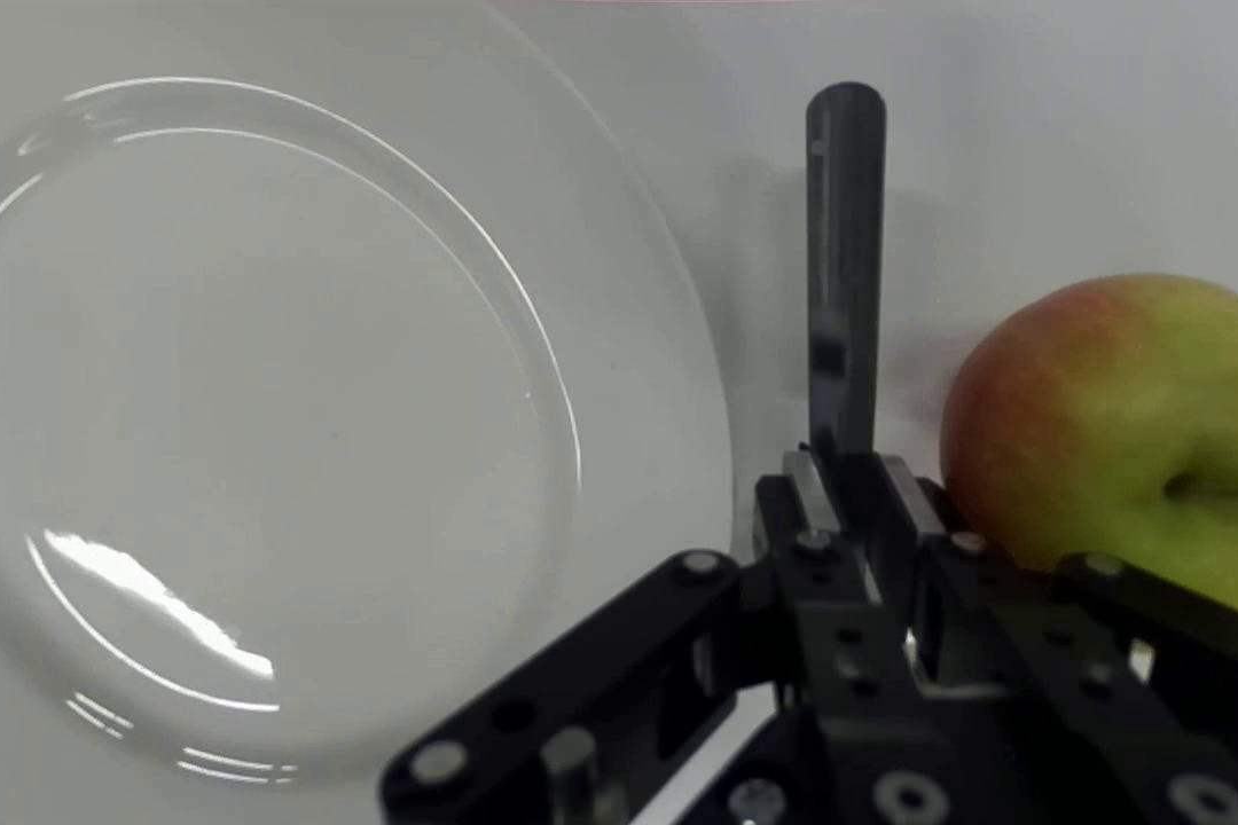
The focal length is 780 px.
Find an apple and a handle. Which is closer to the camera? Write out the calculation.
Apple: at (1150, 447), depth ~ 12.7 cm
Handle: at (846, 288), depth ~ 16.5 cm
Compare the depths: 12.7 < 16.5
Closer to the camera: apple
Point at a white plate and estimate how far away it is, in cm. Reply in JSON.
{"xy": [645, 458], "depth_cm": 19.6}
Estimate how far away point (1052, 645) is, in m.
0.093
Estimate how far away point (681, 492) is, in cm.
19.8
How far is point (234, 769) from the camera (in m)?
0.220
